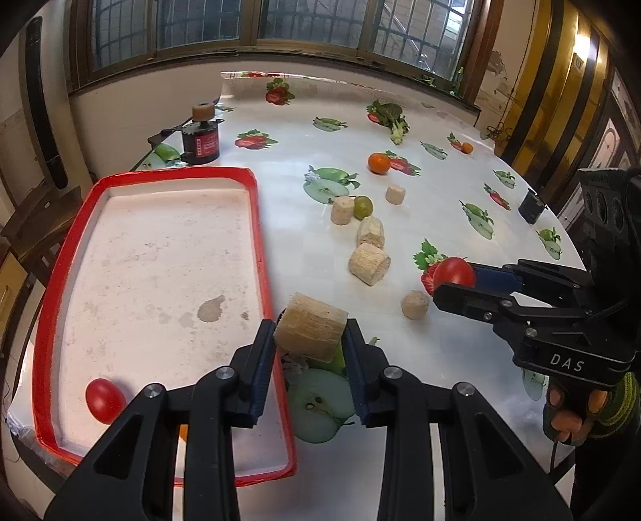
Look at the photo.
[request] If the camera image is displayed rotated a half-turn, which side, left or right, would the beige cylindrical chunk be on relative to the red jar?
[reply] left
[request] If the red jar were perfectly sharp in this shot, would any blur on the beige cylindrical chunk come from it being behind the focus or in front of the focus?
[reply] in front of the focus
[request] If the red jar and the beige cylindrical chunk were both pushed rightward across the camera's view, which of the beige cylindrical chunk or the red jar would be in the lead?
[reply] the beige cylindrical chunk
[request] Is it correct to say that the red jar sits farther from the camera than the beige cylindrical chunk?
[reply] yes
[request] After mirroring the image top-to-bottom, which would appear higher, the red jar or the beige cylindrical chunk?
[reply] the beige cylindrical chunk
